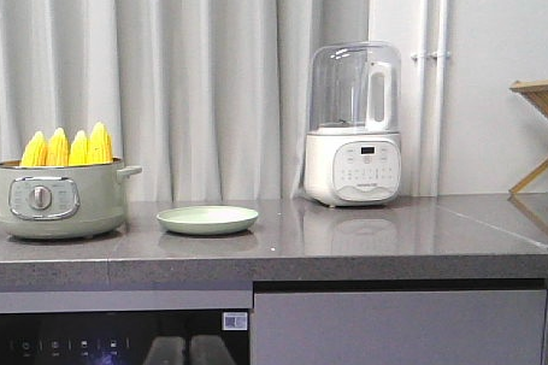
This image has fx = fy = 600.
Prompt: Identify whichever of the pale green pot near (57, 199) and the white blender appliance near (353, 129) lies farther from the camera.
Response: The white blender appliance.

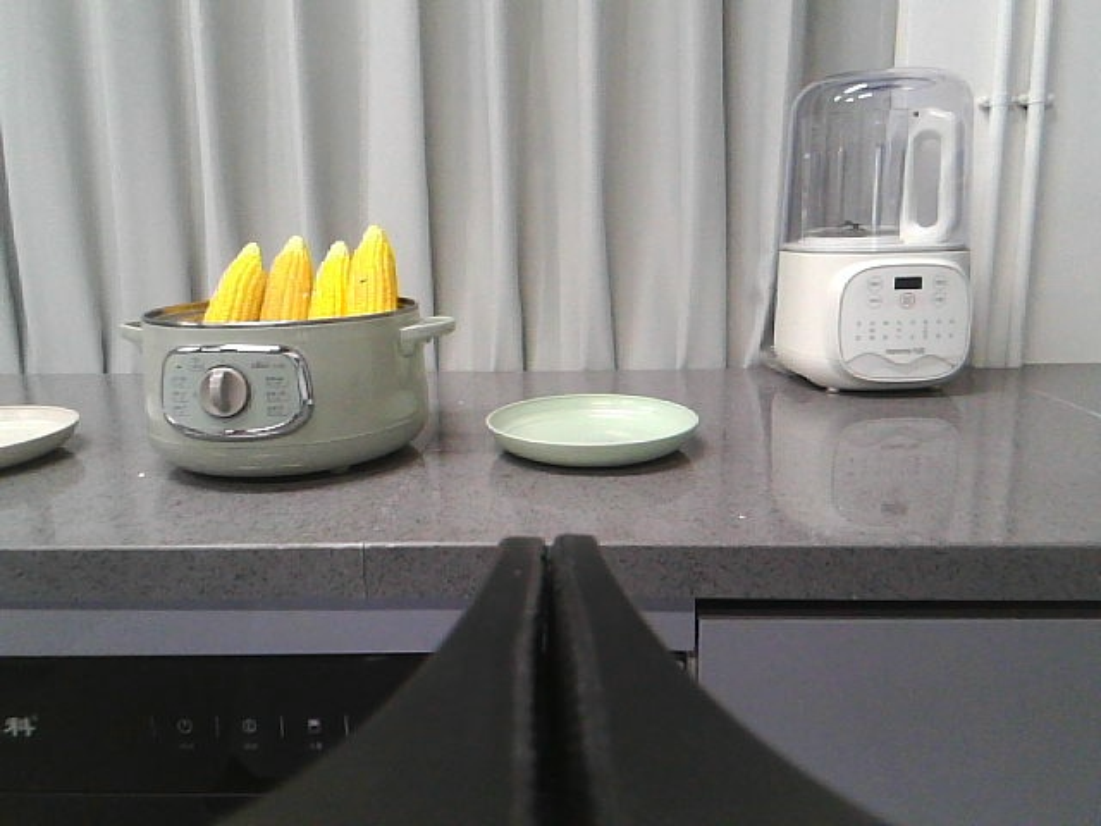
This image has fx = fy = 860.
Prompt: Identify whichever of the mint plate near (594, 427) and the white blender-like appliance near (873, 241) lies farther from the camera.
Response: The white blender-like appliance.

